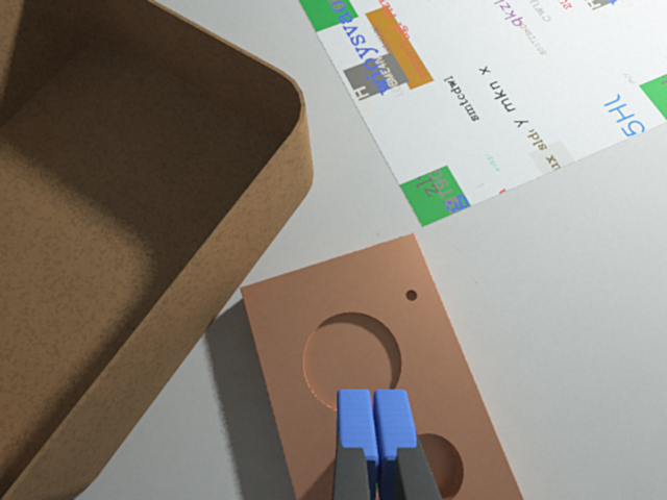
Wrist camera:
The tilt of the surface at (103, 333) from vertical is 90°.
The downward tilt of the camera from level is 72°.
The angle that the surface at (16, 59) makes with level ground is 90°.
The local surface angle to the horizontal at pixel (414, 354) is 0°.
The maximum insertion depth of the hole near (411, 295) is 0.005 m.
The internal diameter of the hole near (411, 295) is 0.006 m.
